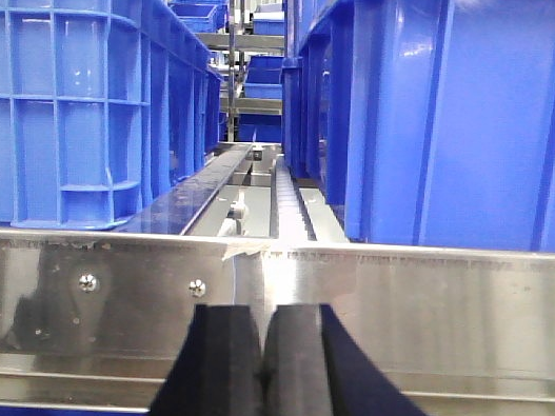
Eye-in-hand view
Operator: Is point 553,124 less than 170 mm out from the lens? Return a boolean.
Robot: False
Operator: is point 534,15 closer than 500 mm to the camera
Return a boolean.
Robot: True
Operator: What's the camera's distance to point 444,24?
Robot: 266 mm
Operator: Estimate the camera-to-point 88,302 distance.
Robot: 264 mm
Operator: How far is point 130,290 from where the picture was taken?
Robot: 264 mm
